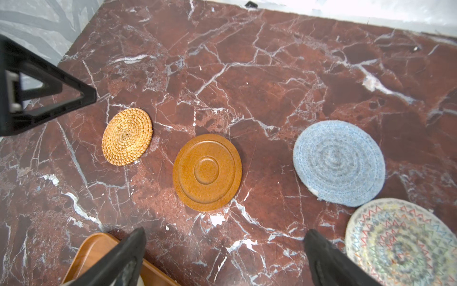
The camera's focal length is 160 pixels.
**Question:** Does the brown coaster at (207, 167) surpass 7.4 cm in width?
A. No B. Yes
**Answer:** B

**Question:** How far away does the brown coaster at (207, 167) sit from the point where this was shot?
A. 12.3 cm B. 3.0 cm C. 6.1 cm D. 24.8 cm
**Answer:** D

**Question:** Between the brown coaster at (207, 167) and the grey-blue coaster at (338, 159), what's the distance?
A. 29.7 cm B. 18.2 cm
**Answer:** B

